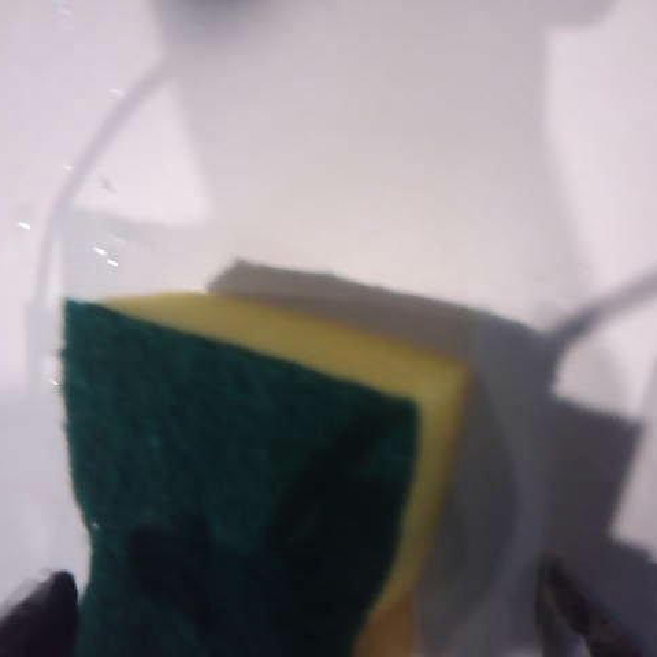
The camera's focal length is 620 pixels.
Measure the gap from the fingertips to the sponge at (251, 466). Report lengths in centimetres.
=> Around 2.1 cm.
